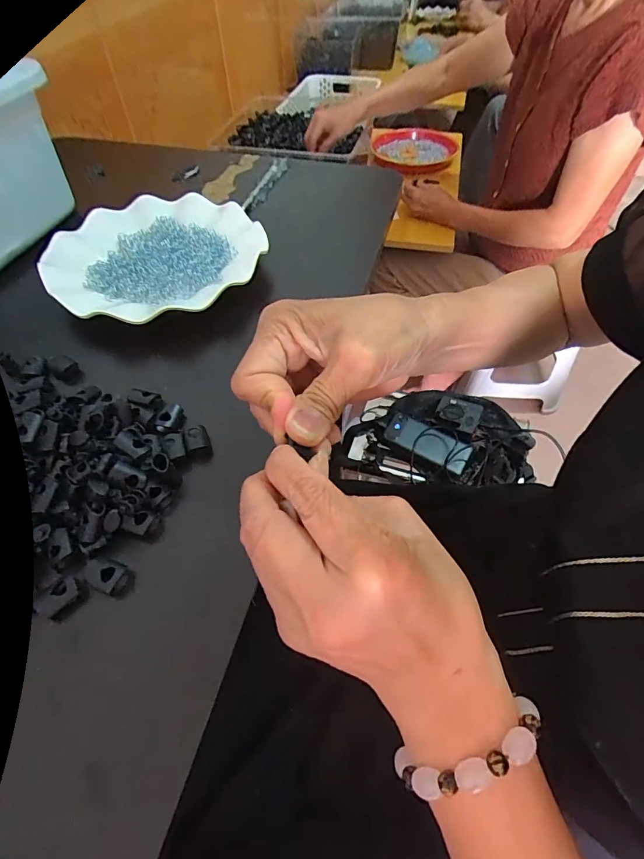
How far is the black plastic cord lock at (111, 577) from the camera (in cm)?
21.9
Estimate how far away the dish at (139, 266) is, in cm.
37.9
